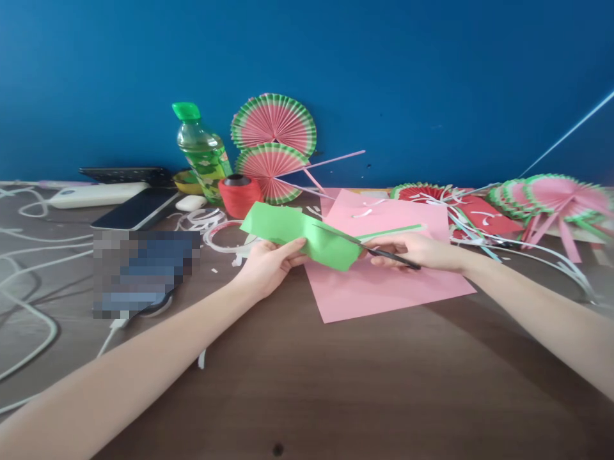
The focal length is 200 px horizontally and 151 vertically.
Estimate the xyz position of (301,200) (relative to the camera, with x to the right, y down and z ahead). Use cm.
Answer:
(-1.0, -8.5, 43.9)

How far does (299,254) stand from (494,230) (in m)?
0.35

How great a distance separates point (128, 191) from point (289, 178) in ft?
1.02

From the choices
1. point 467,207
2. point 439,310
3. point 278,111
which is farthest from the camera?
point 467,207

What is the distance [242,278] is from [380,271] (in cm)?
18.6

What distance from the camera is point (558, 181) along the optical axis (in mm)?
381

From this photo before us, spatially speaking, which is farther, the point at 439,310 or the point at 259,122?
the point at 259,122

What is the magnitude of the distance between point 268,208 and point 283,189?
15.5cm

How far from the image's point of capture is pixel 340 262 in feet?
0.84

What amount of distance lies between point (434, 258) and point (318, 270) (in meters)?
0.15

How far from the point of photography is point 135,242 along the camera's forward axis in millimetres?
296

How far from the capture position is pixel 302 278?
28.4 centimetres

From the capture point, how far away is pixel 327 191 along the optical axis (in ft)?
1.43

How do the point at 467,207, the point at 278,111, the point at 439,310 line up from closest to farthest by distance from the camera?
the point at 439,310, the point at 278,111, the point at 467,207

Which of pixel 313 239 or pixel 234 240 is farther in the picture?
pixel 234 240

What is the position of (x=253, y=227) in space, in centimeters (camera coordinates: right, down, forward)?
(-6.9, -0.4, 26.7)

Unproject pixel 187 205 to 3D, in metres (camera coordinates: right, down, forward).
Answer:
(-0.226, -0.063, 0.393)

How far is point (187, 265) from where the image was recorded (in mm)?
295

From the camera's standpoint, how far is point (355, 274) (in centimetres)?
28.4

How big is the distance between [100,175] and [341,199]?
0.48 metres

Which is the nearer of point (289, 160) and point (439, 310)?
point (439, 310)

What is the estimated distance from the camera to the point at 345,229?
1.171ft

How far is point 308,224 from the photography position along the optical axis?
0.862ft
